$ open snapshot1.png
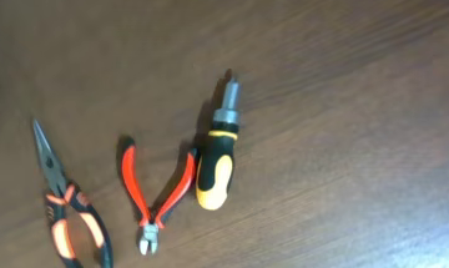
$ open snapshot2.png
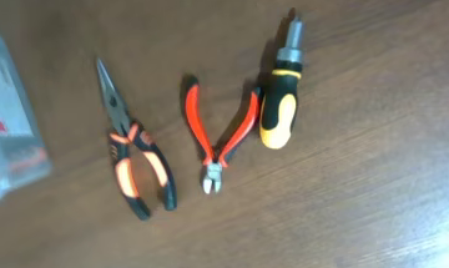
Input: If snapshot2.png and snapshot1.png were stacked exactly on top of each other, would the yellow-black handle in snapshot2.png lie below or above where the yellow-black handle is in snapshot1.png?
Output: above
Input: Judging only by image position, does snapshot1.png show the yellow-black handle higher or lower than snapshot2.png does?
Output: lower
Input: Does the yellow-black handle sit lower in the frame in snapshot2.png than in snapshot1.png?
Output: no
